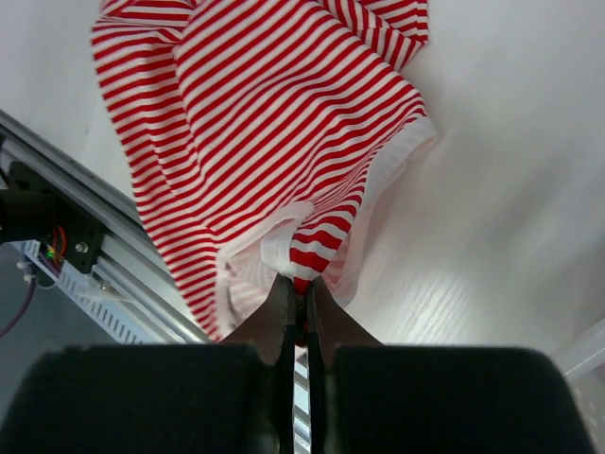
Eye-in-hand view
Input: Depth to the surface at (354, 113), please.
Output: 26 centimetres
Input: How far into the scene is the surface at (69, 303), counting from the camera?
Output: 48 centimetres
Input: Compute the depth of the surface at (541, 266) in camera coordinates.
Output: 25 centimetres
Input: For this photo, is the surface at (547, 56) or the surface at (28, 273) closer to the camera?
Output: the surface at (547, 56)
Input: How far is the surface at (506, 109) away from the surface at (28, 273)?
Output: 60 centimetres
